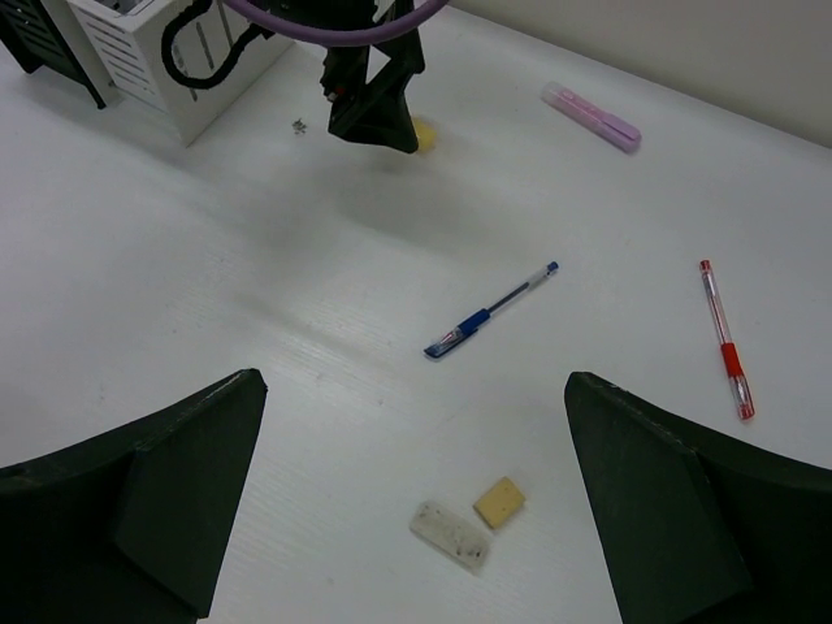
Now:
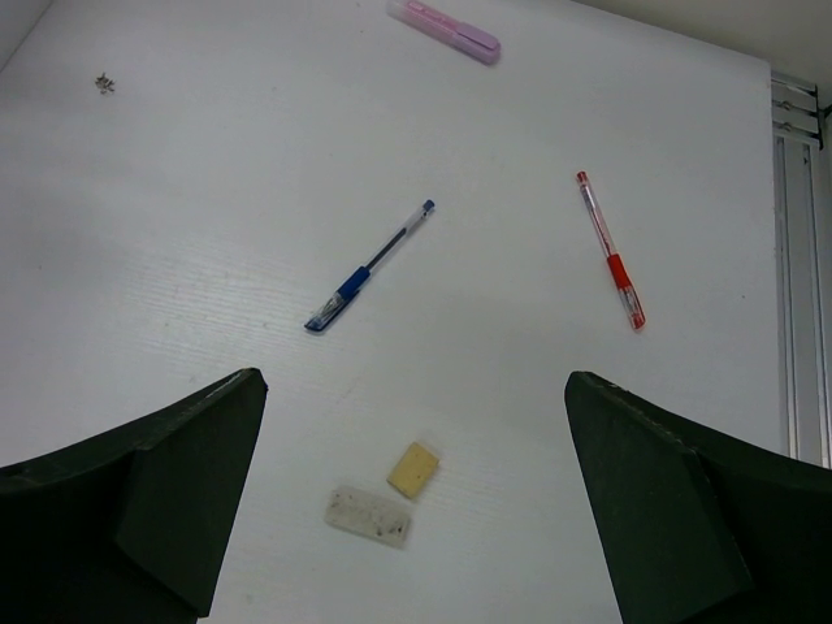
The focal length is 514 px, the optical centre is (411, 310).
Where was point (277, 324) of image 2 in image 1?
[400, 344]
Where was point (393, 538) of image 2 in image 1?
[470, 561]
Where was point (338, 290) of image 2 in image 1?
[459, 325]
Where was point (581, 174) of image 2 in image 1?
[705, 263]
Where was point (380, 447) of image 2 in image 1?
[472, 474]
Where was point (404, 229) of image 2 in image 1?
[527, 283]
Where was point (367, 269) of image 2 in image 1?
[488, 312]
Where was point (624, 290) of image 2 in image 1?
[735, 379]
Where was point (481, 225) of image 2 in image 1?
[599, 293]
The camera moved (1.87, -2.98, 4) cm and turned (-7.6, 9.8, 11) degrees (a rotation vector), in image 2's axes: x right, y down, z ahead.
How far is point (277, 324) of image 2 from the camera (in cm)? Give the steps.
Same point in image 1: (400, 344)
Lens distortion: small
With the camera's turn undone = (400, 344) rotated by (7.6, -9.8, -11) degrees = (312, 286)
Parallax in y = 286 - 324 = -38 px
Pixels from centre = 286 - 310 = -24 px
Depth = (focal length * move down - pixels from centre * move ahead) / parallax = (514 * (-2.98) - (-24) * 4) / (-38) = (-1531.72 - (-96)) / (-38) = -1435.72 / (-38) = 37.8 cm
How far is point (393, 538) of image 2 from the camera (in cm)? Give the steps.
Same point in image 1: (470, 561)
Lens distortion: small
With the camera's turn undone = (470, 561) rotated by (7.6, -9.8, -11) degrees = (419, 473)
Parallax in y = 473 - 538 = -65 px
Pixels from centre = 473 - 310 = 163 px
Depth = (focal length * move down - pixels from centre * move ahead) / parallax = (514 * (-2.98) - 163 * 4) / (-65) = (-1531.72 - 652) / (-65) = -2183.72 / (-65) = 33.6 cm
